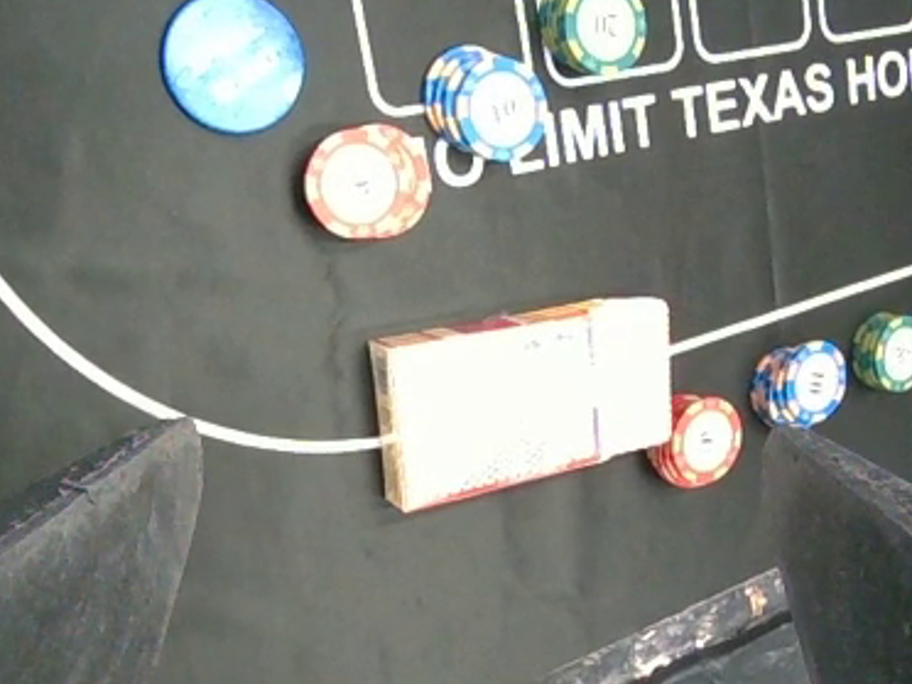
**Question:** Any idea how wide the blue disc seen at [234, 60] is, in cm?
**Answer:** 4.9

**Question:** Can you tell how far the red-backed card deck seen at [516, 403] is from the camera, in cm?
**Answer:** 38.4

**Question:** Find the distance between the blue disc seen at [234, 60] and the red-backed card deck seen at [516, 403]. Give it in cm.
**Answer:** 16.6

